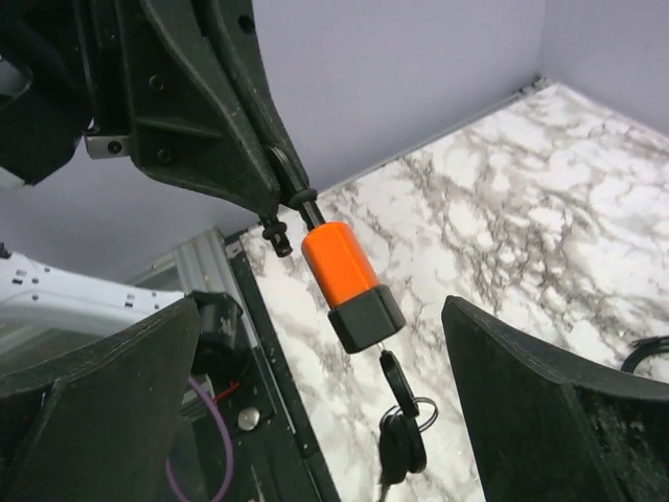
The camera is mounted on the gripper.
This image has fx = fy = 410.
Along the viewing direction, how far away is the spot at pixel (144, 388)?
4 inches
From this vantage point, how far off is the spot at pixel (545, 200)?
26 inches
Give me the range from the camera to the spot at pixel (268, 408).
22 inches
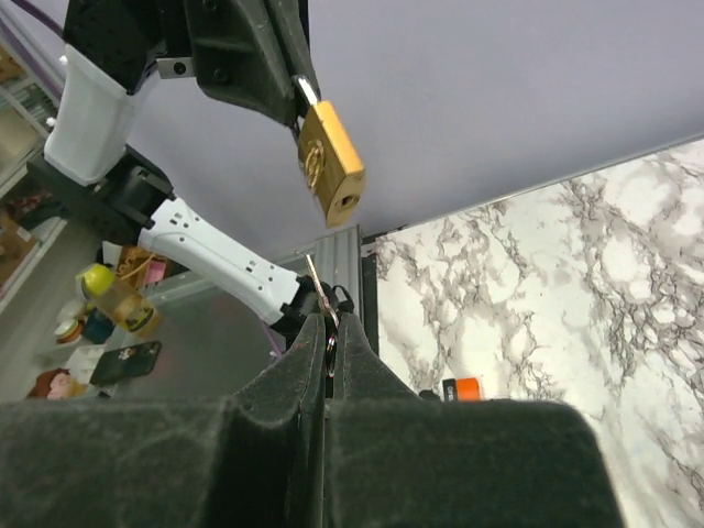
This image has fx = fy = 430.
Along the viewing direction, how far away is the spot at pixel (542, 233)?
26 inches
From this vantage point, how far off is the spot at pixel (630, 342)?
20 inches
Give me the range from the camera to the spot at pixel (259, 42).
7 inches
